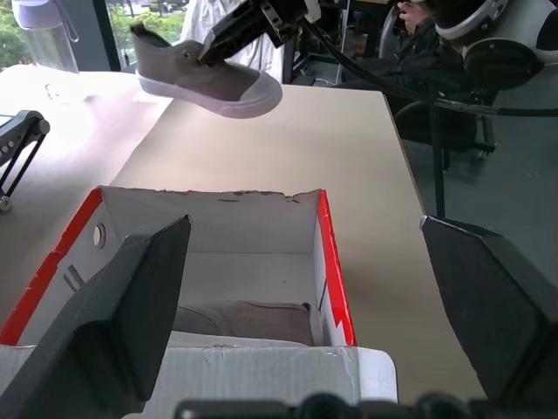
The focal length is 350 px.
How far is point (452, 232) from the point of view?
86mm

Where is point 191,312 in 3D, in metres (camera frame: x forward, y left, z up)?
(0.226, 0.057, -0.068)

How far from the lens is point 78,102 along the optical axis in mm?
580

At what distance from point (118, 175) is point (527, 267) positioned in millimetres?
440

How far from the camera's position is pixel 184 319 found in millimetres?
222

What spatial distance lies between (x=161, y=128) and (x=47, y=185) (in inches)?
7.02

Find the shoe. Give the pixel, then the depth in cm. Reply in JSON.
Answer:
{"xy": [245, 321], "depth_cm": 23.6}

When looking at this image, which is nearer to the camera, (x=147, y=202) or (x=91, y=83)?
(x=147, y=202)

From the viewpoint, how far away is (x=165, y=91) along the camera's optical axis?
1.067 ft

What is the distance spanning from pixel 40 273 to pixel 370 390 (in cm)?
20.0

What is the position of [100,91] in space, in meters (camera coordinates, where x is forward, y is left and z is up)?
(0.615, 0.319, 0.213)

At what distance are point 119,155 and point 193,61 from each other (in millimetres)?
222

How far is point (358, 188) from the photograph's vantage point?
433mm

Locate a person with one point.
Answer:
(418, 34)

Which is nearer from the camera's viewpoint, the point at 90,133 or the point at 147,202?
the point at 147,202

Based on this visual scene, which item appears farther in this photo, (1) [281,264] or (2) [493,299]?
(1) [281,264]

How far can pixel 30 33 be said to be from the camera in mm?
526

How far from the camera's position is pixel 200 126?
0.534m

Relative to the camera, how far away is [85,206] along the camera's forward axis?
260 millimetres
